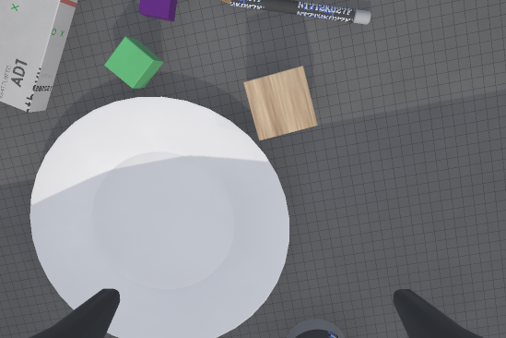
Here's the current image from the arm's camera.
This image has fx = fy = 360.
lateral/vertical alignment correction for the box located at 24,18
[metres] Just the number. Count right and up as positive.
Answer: [-0.187, 0.118]
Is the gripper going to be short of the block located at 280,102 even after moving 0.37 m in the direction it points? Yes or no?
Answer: no
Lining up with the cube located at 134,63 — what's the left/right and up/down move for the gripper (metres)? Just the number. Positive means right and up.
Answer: [-0.097, 0.082]
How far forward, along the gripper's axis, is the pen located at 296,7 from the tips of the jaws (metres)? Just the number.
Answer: 0.195
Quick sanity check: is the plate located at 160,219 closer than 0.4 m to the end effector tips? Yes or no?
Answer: yes
